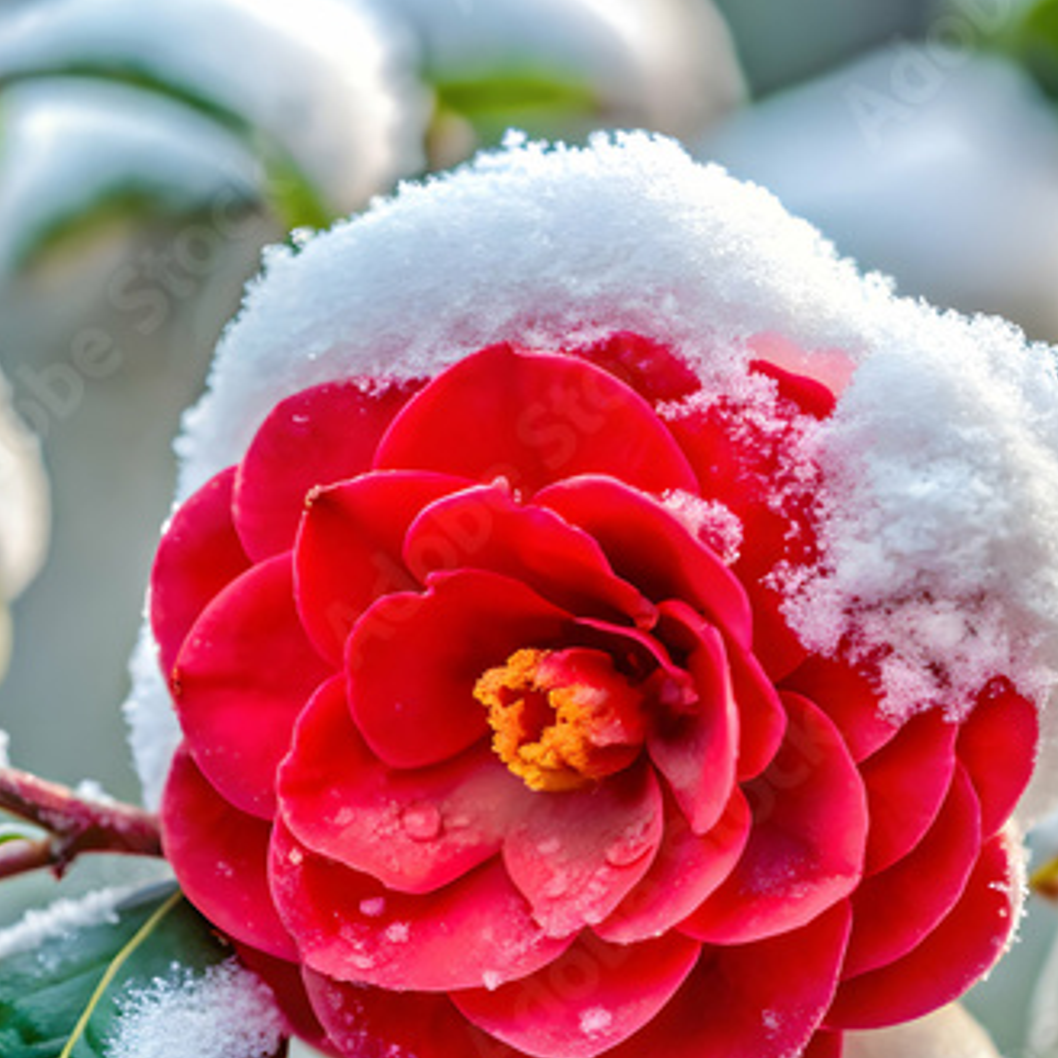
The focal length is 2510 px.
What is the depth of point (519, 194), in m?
0.210
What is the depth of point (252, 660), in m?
0.204
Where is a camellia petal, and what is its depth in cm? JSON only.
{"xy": [535, 426], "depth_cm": 19.9}
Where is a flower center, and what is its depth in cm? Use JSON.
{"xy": [561, 718], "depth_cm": 20.2}
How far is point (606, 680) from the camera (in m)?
0.202
